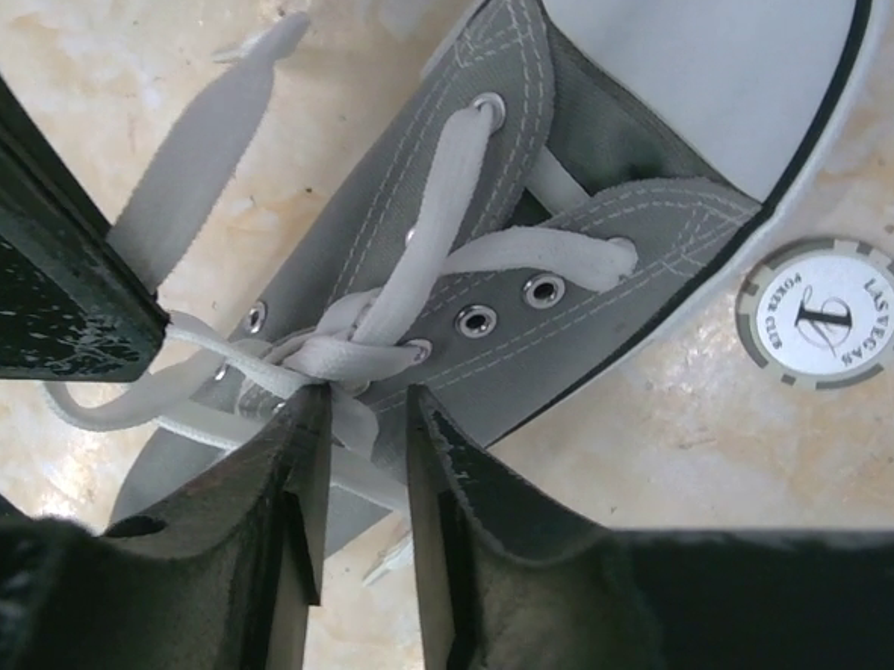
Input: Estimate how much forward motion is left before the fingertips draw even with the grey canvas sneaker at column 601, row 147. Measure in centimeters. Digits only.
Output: 3.4
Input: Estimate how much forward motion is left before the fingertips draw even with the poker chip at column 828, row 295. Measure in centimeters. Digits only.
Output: 2.9
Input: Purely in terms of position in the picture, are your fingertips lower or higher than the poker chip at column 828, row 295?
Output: lower
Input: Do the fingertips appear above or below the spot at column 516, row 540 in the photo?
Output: above
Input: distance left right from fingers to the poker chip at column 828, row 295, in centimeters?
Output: right: 11.8
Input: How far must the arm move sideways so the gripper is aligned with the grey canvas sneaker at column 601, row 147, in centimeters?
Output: right: 5.0
